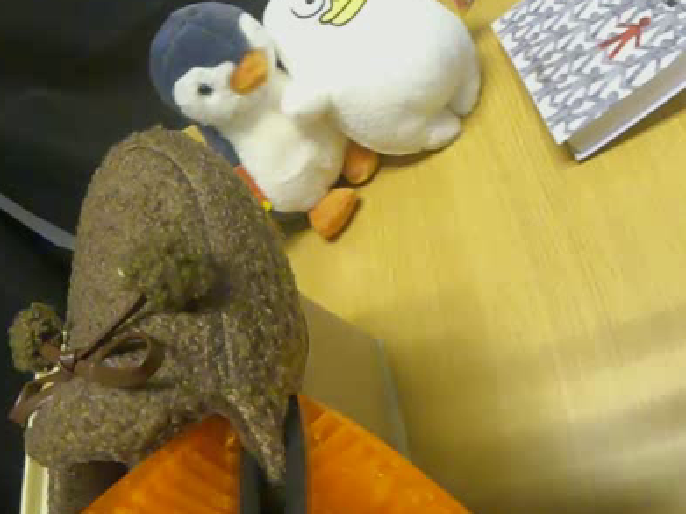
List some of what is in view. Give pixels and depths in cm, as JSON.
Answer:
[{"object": "storage box", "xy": [346, 374], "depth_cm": 34.0}, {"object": "grey-capped penguin", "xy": [241, 114], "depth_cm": 41.7}, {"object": "brown slipper", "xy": [172, 314], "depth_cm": 13.9}, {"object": "white duck", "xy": [372, 51], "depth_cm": 39.7}]

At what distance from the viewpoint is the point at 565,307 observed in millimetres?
364

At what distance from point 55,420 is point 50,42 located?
0.679 metres

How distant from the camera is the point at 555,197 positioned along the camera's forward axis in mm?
398

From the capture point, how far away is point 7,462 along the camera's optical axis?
0.807 m

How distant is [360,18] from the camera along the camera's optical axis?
1.293 ft

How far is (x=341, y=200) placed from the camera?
48.0 cm

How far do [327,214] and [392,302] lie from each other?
4.06 inches

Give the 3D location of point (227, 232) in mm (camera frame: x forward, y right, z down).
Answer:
(153, -31, -7)

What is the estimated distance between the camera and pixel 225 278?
14.6 centimetres

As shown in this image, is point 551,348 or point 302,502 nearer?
point 302,502

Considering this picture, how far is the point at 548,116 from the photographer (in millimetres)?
388

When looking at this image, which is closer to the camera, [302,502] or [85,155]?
[302,502]

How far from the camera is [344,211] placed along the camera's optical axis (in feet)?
1.584

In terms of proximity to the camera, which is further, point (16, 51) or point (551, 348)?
point (16, 51)

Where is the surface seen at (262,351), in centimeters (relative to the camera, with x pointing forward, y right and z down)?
(14.1, -1.9, 2.7)

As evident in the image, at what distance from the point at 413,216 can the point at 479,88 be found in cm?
14.4

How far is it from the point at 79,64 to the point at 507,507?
736 mm
